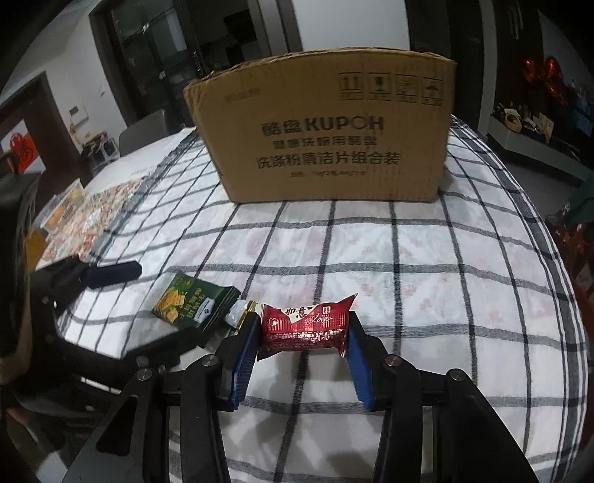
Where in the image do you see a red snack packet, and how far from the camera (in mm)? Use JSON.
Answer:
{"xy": [306, 321], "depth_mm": 107}

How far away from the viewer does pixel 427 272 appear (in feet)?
0.547

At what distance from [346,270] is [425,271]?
67 millimetres

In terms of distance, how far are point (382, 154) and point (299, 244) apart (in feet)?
0.367

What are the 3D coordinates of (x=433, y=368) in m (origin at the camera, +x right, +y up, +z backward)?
(0.089, -0.075, -0.121)

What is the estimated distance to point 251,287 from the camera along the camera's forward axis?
0.623ft

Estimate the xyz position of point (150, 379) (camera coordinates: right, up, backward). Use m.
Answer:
(-0.053, -0.044, -0.060)

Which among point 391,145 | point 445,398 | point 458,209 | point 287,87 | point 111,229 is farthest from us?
point 111,229

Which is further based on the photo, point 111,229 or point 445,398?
point 111,229

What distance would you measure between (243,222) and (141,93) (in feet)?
6.787

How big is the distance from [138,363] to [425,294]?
193 mm

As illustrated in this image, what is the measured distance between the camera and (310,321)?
10.6cm

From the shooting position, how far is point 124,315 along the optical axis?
193mm

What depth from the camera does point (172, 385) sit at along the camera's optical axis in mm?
64

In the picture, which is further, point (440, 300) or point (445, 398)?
point (440, 300)

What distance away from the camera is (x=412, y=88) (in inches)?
4.84

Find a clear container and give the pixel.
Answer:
[63, 208]

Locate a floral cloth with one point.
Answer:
(93, 216)

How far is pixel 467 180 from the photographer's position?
0.746 ft

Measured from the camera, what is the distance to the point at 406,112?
0.142 meters
